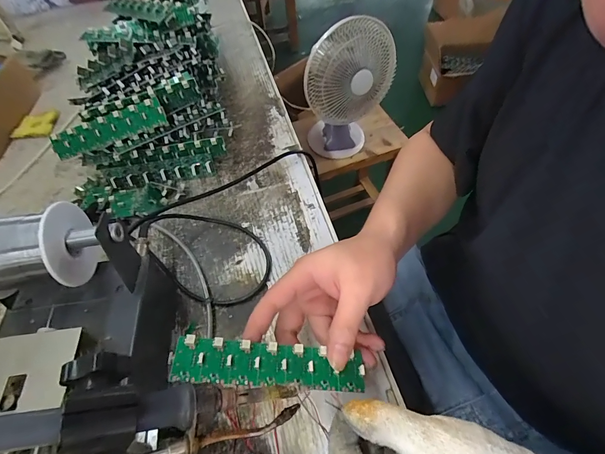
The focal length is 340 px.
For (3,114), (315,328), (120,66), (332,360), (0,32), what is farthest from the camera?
(0,32)

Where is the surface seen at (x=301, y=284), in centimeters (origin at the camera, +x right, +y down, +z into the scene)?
(-0.1, 4.7, 27.6)

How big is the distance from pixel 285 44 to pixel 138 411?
6.044 ft

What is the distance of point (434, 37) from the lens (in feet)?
4.61

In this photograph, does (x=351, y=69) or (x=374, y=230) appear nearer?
(x=374, y=230)

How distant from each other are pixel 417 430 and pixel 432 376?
235 mm

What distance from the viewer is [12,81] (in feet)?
1.73

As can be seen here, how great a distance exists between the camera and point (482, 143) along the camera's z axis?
0.33 meters

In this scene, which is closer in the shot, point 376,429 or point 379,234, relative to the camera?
point 376,429

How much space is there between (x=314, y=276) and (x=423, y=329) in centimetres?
21.5

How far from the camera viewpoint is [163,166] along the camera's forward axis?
1.407ft

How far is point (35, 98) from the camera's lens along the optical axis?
1.831 ft

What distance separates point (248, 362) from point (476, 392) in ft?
0.86

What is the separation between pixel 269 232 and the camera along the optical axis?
1.280ft

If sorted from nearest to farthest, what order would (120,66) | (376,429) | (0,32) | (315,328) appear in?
(376,429), (315,328), (120,66), (0,32)

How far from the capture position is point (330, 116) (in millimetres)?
724

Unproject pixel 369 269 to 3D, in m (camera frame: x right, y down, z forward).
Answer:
(0.052, 0.034, 0.266)

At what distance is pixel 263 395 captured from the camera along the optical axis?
0.672 feet

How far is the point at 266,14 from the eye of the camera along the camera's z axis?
5.861 ft

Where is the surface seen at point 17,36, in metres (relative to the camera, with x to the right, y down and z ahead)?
(-0.556, -0.373, 0.665)

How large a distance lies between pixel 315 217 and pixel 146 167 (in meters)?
0.22

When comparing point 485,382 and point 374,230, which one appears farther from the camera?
point 485,382

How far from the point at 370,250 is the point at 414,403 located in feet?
0.82
